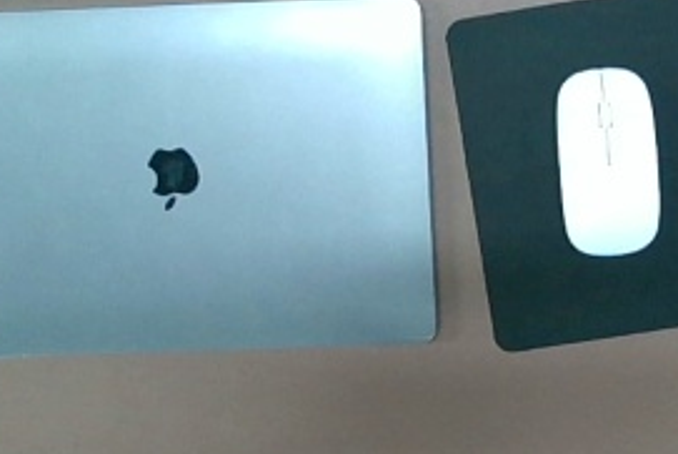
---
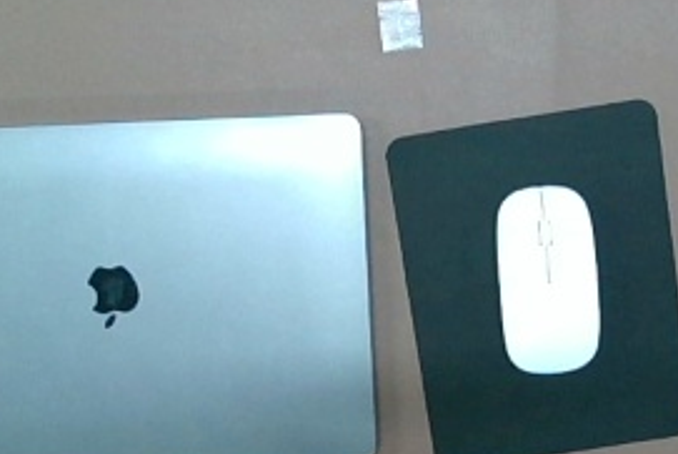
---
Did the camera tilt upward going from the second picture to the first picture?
no
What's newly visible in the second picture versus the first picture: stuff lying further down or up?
up
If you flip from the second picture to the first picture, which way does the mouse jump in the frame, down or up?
up
